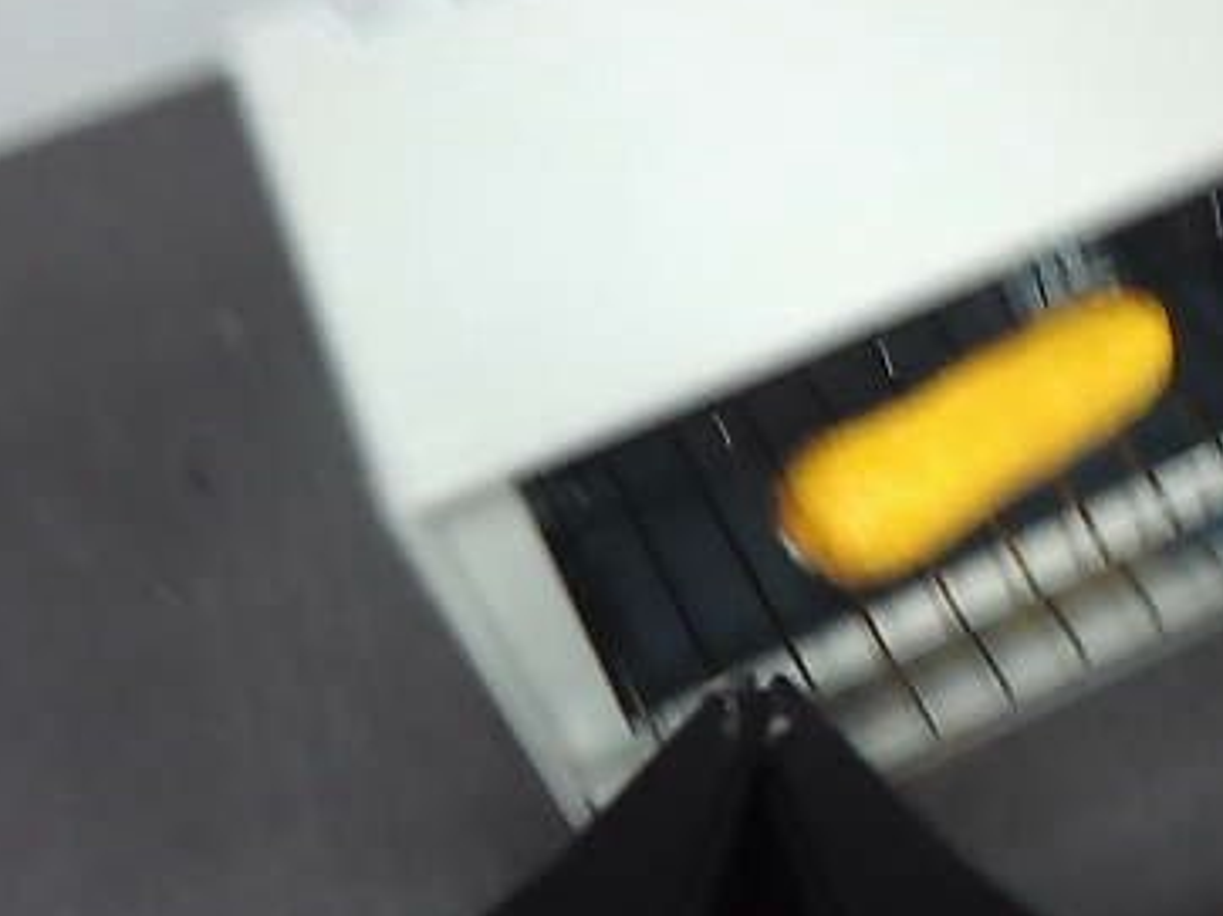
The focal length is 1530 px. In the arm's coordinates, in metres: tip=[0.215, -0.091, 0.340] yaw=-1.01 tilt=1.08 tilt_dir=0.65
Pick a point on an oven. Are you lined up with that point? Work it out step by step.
Oven: pixel (1001, 8)
Going straight down, the gripper lands: below the image
Offset right in the image ≈ 0.041 m
Offset up in the image ≈ 0.276 m
Image right, in the arm's axes = (cos(yaw), sin(yaw)) = (cos(-1.01), sin(-1.01)) = (0.532, -0.847)
Image up, in the arm's axes = (-sin(yaw), cos(yaw)) = (0.847, 0.532)
Move = offset right * image right + offset up * image up = 0.041 * (0.532, -0.847) + 0.276 * (0.847, 0.532) = (0.256, 0.112) m
Goal = tip + move = (0.215, -0.091) + (0.256, 0.112) = (0.471, 0.021) m
Length of the move = sqrt(0.256^2 + 0.112^2) = 0.279 m
Lined up (within 0.02 m)? 0.279 >= 0.02, so no
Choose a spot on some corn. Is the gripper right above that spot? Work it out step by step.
Corn: pixel (974, 437)
Going straight down, the gripper lands: below the image
Offset right in the image ≈ 0.023 m
Offset up in the image ≈ 0.210 m
Image right, in the arm's axes = (cos(yaw), sin(yaw)) = (cos(-1.01), sin(-1.01)) = (0.532, -0.847)
Image up, in the arm's axes = (-sin(yaw), cos(yaw)) = (0.847, 0.532)
Move = offset right * image right + offset up * image up = 0.023 * (0.532, -0.847) + 0.210 * (0.847, 0.532) = (0.190, 0.092) m
Goal = tip + move = (0.215, -0.091) + (0.190, 0.092) = (0.405, 0.001) m
Length of the move = sqrt(0.190^2 + 0.092^2) = 0.211 m
Lined up (within 0.02 m)? 0.211 >= 0.02, so no
